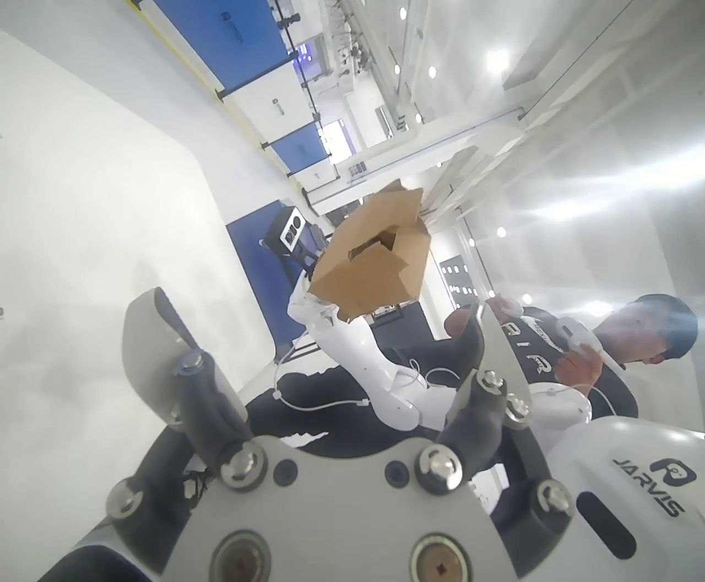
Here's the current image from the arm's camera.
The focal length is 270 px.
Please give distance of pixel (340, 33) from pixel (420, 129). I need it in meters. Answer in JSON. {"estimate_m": 2.57}
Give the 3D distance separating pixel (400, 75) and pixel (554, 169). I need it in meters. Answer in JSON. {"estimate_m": 3.69}
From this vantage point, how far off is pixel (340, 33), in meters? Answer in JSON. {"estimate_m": 5.17}
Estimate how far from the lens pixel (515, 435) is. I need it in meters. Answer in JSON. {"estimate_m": 0.08}
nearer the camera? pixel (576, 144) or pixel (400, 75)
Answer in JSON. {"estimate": "pixel (576, 144)"}
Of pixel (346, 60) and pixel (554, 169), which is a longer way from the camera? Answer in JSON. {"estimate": "pixel (346, 60)"}
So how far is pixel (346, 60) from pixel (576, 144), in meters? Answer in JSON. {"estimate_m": 5.04}
